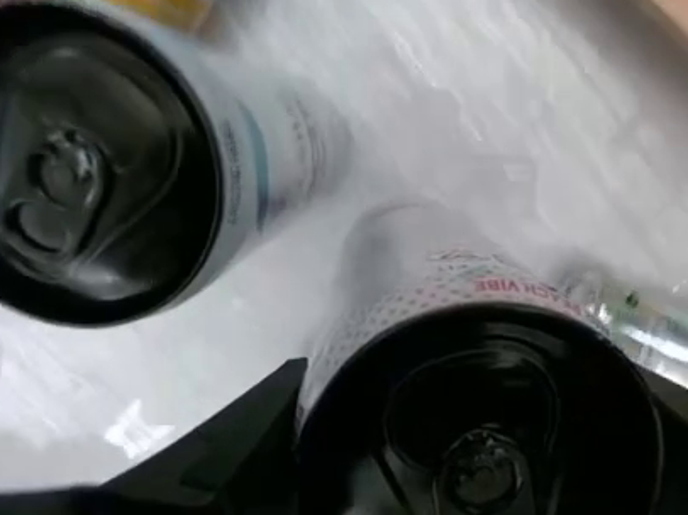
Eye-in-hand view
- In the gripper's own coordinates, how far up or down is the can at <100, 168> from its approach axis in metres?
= 0.044 up
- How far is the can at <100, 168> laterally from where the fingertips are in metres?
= 0.062 left
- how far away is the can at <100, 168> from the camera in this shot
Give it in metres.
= 0.090
